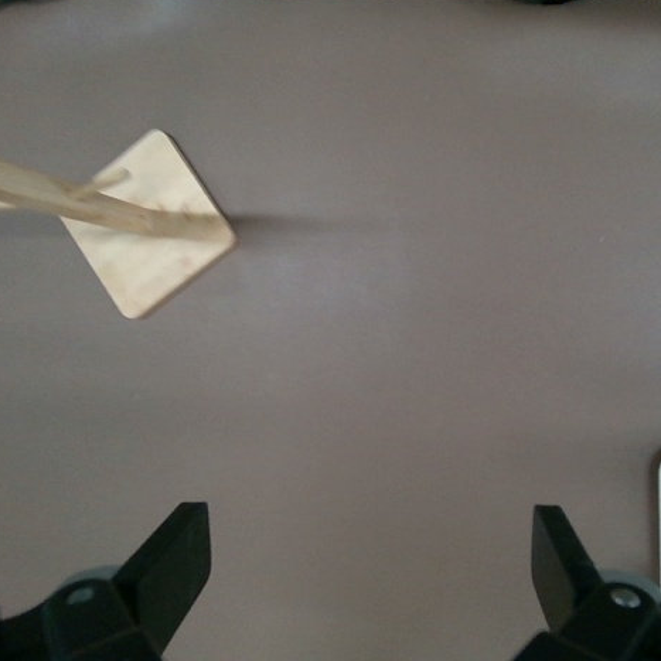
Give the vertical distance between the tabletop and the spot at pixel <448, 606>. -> Its height is 0.0 centimeters.
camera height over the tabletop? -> It's 58.4 centimeters up.
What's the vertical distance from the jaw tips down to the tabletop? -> I'd estimate 42.3 centimeters.
